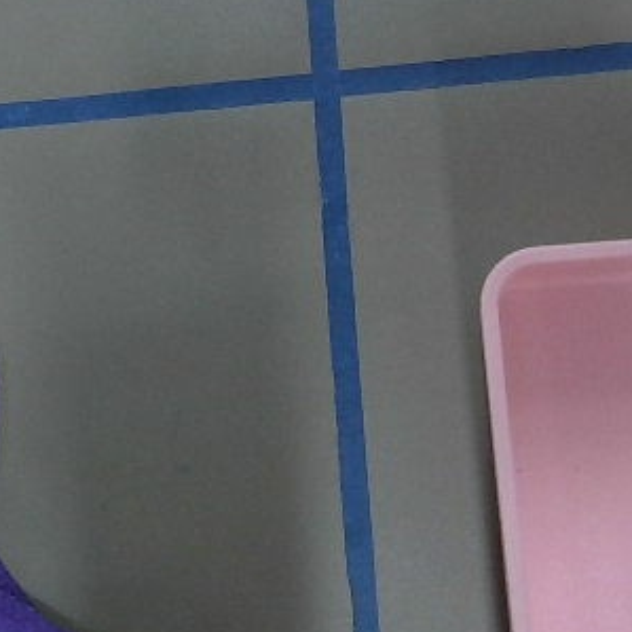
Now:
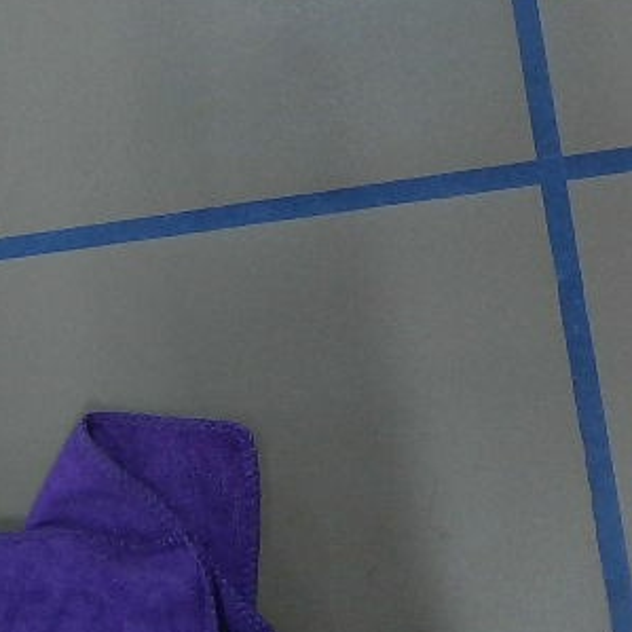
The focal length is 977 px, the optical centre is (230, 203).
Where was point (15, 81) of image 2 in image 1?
out of view
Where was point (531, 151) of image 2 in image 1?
[307, 63]
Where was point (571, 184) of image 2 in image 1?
[344, 101]
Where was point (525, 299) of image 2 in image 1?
[287, 222]
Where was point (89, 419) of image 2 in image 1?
out of view
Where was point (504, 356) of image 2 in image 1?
[260, 282]
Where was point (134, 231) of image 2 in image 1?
out of view
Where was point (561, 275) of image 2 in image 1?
[326, 199]
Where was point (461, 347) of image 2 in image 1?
[218, 271]
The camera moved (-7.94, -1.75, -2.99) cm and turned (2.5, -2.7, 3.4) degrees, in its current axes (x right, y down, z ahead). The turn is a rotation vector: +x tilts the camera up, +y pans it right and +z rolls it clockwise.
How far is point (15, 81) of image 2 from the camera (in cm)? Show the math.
Match in image 1: out of view, so can't triangulate
Estimated depth ≈ 45.0 cm
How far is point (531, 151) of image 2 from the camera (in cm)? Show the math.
Match in image 1: (307, 63)
Lens distortion: small
Corrected for the turn = (307, 63) rotated by (-2.5, 2.7, -3.4) degrees = (346, 100)
Parallax in x = 346 - 531 = -185 px
Pixels from centre = 346 - 230 = 116 px
Depth = (focal length * move right - pixels from centre * move ahead) / parallax = (977 * (-7.94) - 116 * (-2.99)) / (-185) = (-7757.38 - (-346.84)) / (-185) = -7410.54 / (-185) = 40.1 cm
